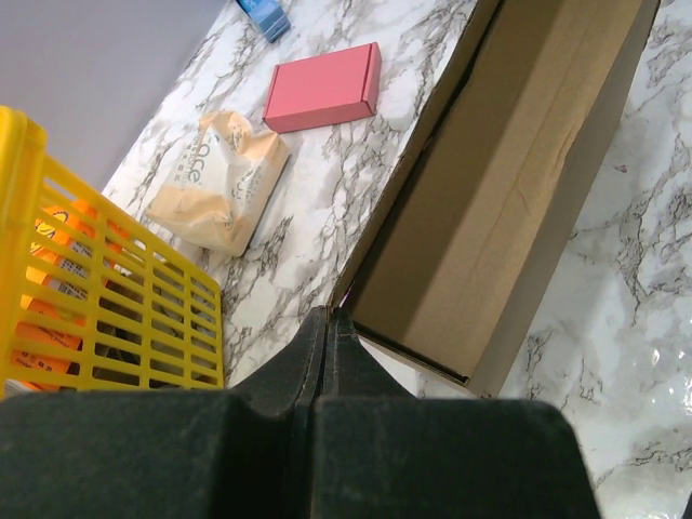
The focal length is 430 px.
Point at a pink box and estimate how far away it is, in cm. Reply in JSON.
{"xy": [328, 89], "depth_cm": 45.8}
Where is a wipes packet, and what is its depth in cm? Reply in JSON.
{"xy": [212, 197], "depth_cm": 41.2}
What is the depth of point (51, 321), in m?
0.238
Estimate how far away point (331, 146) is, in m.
0.461
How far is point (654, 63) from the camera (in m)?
0.355
